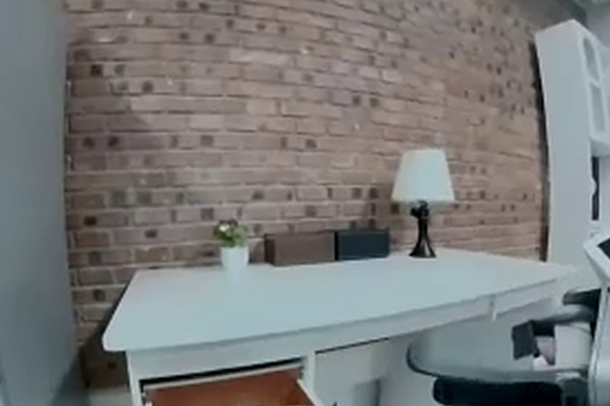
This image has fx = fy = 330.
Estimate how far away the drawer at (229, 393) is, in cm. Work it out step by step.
Physical size ≈ 30.1 cm
Edge pixels: (143, 402), (308, 385)
Size in the image = √((308 − 143)² + (402 − 385)²) = 166 px
Distance from the camera = focal length × physical size / size in the image = 330 × 30.1 / 166 = 59.8 cm
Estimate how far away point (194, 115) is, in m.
1.010
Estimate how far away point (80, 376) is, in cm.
92.2
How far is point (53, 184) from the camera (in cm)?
77.0
